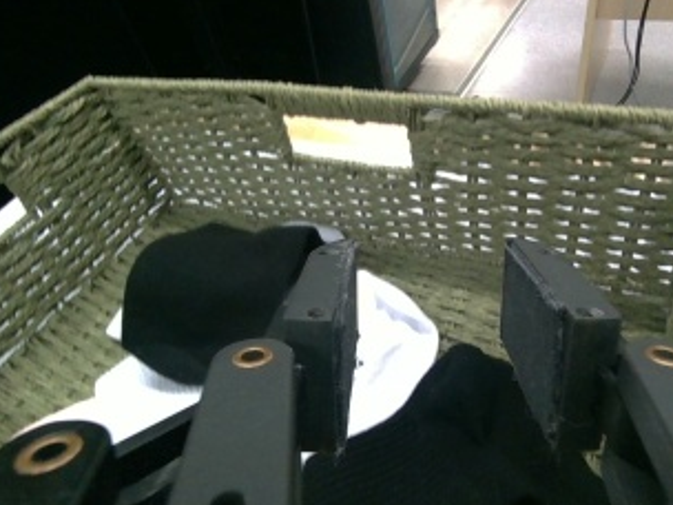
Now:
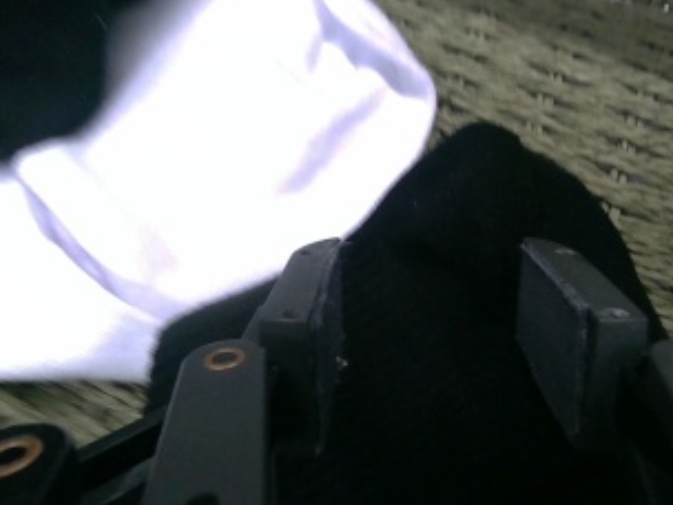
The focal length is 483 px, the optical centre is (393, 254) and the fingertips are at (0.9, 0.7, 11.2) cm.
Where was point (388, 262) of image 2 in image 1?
[419, 423]
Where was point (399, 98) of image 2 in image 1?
[418, 335]
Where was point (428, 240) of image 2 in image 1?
[441, 410]
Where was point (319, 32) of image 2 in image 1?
[374, 306]
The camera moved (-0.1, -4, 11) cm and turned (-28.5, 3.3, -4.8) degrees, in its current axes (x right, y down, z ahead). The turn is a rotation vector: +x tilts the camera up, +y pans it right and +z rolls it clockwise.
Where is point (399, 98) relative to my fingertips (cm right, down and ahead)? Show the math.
Same point in image 1: (418, 335)
Lens distortion: small
Without the rotation = (418, 335) rotated by (28.5, -3.3, 4.8) degrees = (393, 89)
Shift in y = 89 − 98 = -9 px, too small to triangulate
Depth ≈ 14.2 cm
Right of the camera = (x − centre x) × depth / focal length = (399 − 393) × 14.2 / 483 = 0.2 cm
Down from the camera = (y − centre y) × depth / focal length = (98 − 254) × 14.2 / 483 = -4.6 cm
From the fingertips = (right, down, depth) − fingertips = (0.2, -4.6, 14.2) − (0.9, 0.7, 11.2) = (-0.7, -5.3, 3.0) cm
Between the fingers? no
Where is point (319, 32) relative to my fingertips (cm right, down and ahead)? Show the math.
Same point in image 1: (374, 306)
Lens distortion: small
Without the rotation = (374, 306) rotated by (28.5, -3.3, 4.8) degrees = (349, 52)
Shift in x = 349 − 319 = 30 px
Pixels from centre = 349 − 393 = -44 px
Depth = (focal length × move right − pixels from centre × move ahead) / shift = (483 × (-0.1) − (-44) × 11) / 30 = (-48.3 − (-484)) / 30 = 435.7 / 30 = 14.5 cm
Right of the camera = (x − centre x) × depth / focal length = (319 − 393) × 14.5 / 483 = -2.2 cm
Down from the camera = (y − centre y) × depth / focal length = (32 − 254) × 14.5 / 483 = -6.7 cm
From the fingertips = (right, down, depth) − fingertips = (-2.2, -6.7, 14.5) − (0.9, 0.7, 11.2) = (-3.1, -7.4, 3.3) cm
Between the fingers? no
